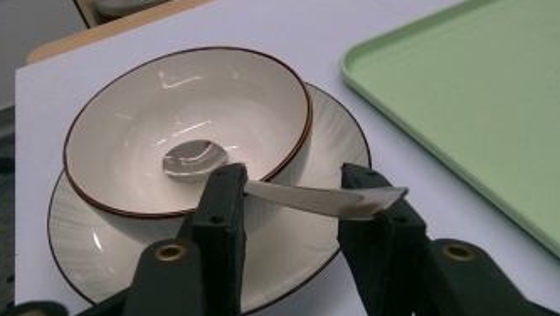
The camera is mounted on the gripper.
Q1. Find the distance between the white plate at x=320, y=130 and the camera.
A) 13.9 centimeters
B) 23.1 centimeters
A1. B

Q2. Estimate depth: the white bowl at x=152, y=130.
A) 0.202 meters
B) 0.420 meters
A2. A

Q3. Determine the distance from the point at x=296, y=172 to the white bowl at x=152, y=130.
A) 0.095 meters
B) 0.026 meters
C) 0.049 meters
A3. A

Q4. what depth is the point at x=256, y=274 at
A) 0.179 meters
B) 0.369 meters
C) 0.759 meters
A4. A

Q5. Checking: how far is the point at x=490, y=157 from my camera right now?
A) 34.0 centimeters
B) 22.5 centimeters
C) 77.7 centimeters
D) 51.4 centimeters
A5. B

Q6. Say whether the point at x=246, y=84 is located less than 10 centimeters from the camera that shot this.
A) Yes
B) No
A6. B

